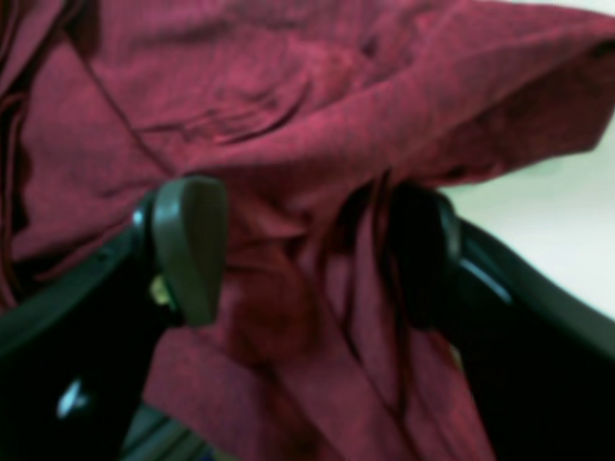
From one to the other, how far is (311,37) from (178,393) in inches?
4.87

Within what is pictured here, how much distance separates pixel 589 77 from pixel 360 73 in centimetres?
5.7

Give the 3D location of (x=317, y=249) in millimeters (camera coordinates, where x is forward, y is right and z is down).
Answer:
(109, 3, 6)

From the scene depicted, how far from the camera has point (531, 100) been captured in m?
0.092

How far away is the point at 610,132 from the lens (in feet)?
0.330

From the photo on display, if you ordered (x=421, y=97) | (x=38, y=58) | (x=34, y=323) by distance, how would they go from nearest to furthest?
(x=34, y=323) < (x=421, y=97) < (x=38, y=58)

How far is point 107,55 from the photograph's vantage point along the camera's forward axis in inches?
4.75

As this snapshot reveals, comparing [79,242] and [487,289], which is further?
[79,242]

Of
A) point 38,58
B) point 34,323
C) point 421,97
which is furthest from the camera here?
point 38,58

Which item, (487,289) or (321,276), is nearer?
(487,289)

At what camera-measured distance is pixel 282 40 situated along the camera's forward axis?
0.350 feet

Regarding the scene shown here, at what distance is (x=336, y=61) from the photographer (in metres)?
0.101

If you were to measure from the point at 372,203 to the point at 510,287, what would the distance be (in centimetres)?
4.4

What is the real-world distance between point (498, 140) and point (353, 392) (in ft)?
0.277

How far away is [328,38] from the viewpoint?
0.104 meters

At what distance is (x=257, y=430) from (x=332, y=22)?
130 mm

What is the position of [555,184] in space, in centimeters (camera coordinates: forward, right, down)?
(10.5, 7.5, -1.4)

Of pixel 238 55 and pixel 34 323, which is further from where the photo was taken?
pixel 238 55

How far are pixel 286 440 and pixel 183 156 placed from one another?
98 millimetres

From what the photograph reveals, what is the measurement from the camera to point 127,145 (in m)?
0.117

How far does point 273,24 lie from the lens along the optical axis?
108 mm

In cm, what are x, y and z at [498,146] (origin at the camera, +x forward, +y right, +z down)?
(9.9, 5.4, -2.4)

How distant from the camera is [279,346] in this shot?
110 mm
